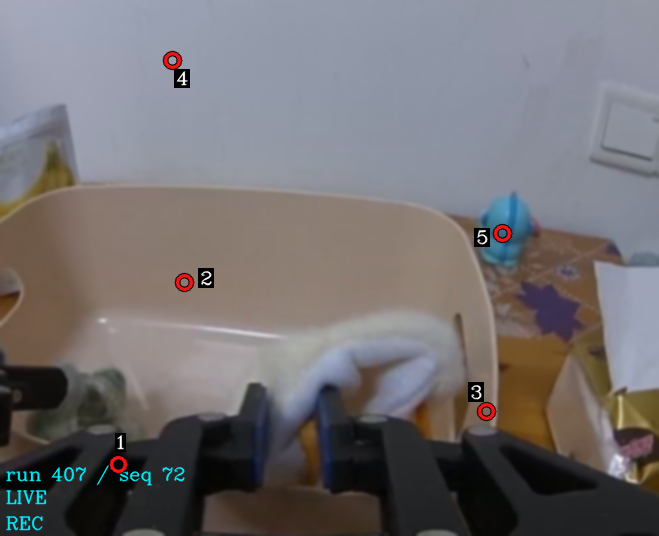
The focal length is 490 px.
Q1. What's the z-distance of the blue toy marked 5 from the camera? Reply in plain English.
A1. I'd estimate 447 mm.

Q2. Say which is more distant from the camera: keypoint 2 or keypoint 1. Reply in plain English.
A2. Keypoint 2 is further away.

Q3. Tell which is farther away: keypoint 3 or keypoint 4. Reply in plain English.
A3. Keypoint 4 is more distant.

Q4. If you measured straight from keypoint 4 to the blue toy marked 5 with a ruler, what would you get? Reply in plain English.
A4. 394 mm or so.

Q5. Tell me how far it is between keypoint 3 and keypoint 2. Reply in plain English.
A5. About 256 mm apart.

